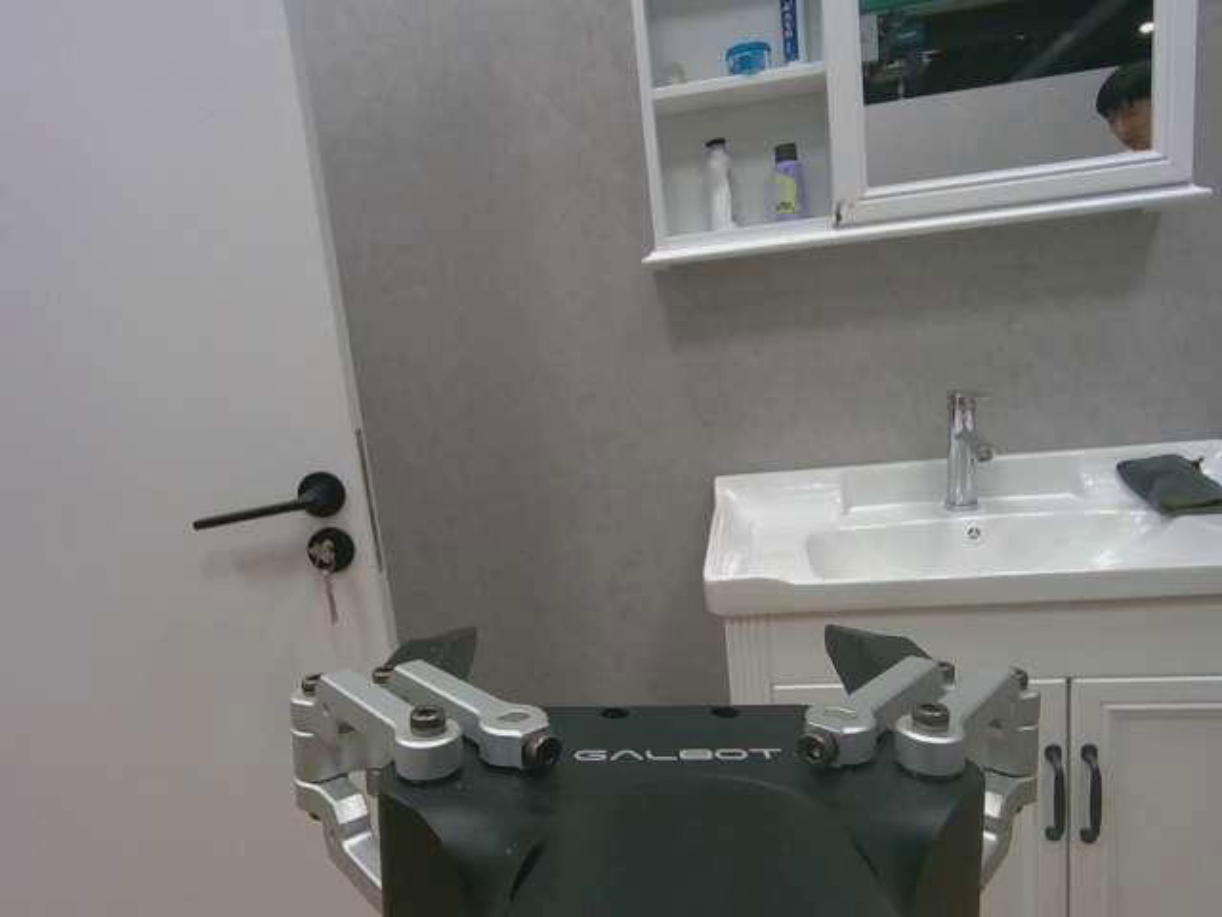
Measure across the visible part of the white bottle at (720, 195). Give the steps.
Real size ≈ 14.0 cm
Opposite edges: (715, 140), (723, 228)
Size in the image = √((723 - 715)² + (228 - 140)²) = 88 px
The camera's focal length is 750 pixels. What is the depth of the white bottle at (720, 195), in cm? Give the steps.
Depth = focal length · real size / size in the image = 750 · 14.0 / 88 = 119.3 cm
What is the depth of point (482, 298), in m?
1.329
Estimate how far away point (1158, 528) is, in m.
1.043
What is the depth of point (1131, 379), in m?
1.176
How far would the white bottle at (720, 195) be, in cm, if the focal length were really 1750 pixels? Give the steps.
Depth = focal length · real size / size in the image = 1750 · 14.0 / 88 = 278.4 cm
